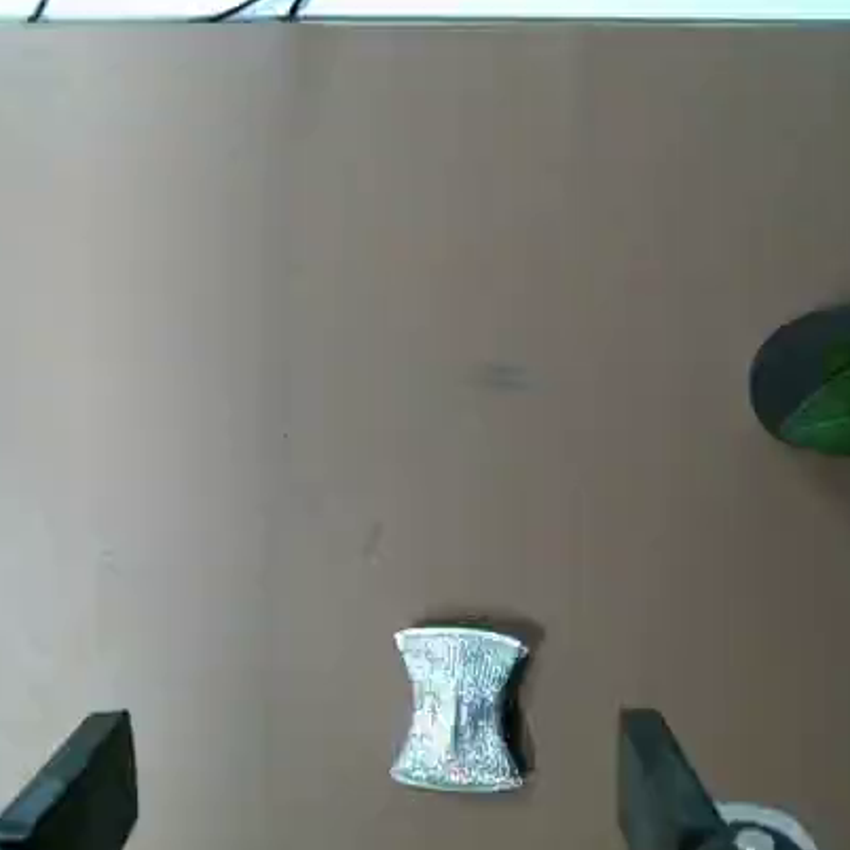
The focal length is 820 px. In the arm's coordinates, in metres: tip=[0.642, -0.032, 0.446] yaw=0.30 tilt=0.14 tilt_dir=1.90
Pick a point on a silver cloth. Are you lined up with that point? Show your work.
Silver cloth: pixel (459, 667)
Spot straight below the gripper: (421, 520)
Offset right in the picture ~ 0.028 m
Offset up in the picture ~ -0.104 m
Picture right, in the arm's axes = (cos(yaw), sin(yaw)) = (cos(0.30), sin(0.30)) = (0.955, 0.296)
Picture up, in the arm's axes = (-sin(yaw), cos(yaw)) = (-0.296, 0.955)
Move = offset right * picture right + offset up * picture up = 0.028 * (0.955, 0.296) + (-0.104) * (-0.296, 0.955) = (0.058, -0.091) m
Goal = tip + move = (0.642, -0.032) + (0.058, -0.091) = (0.700, -0.123) m
Length of the move = sqrt(0.058**2 + (-0.091)**2) = 0.108 m
Lined up (within 0.02 m)? 0.108 >= 0.02, so no
